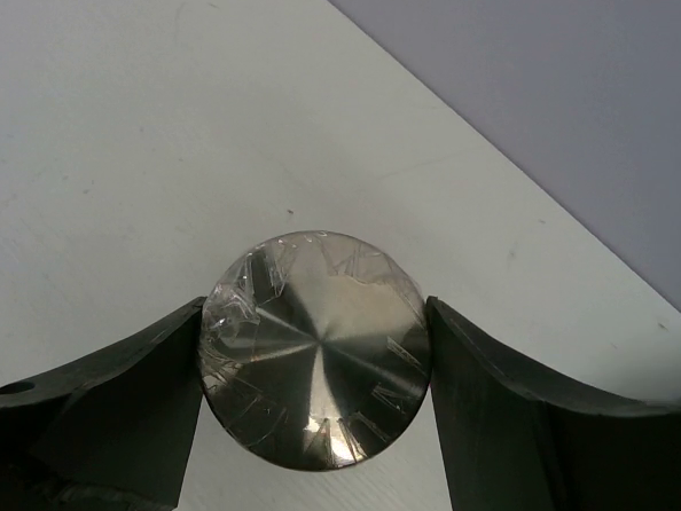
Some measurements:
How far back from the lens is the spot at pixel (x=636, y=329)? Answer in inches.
About 14.2 in from the camera.
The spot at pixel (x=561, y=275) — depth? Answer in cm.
Around 36.5 cm.
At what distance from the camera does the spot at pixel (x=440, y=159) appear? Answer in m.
I'd say 0.380 m.
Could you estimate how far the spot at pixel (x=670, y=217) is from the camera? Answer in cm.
Looks like 31.7 cm.
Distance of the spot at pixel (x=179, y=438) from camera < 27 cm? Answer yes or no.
Yes.
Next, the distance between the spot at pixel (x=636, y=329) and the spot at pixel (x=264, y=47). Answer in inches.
15.4 in
